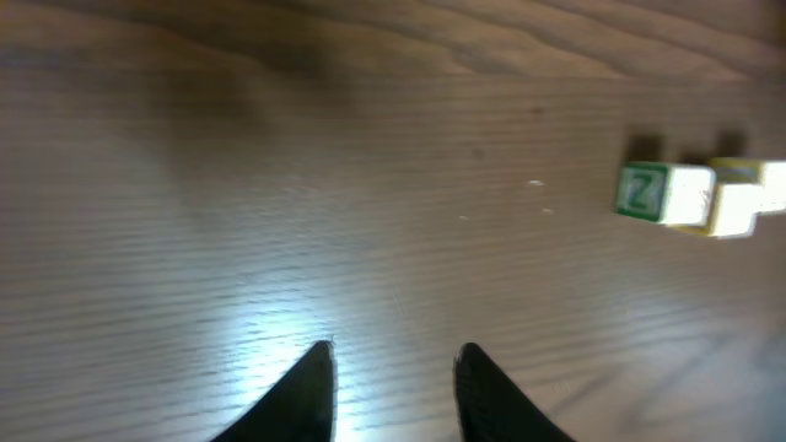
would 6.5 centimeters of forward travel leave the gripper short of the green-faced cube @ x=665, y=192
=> yes
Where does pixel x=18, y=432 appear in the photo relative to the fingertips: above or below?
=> below
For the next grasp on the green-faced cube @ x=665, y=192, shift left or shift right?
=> right
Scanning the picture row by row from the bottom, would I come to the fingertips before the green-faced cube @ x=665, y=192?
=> yes
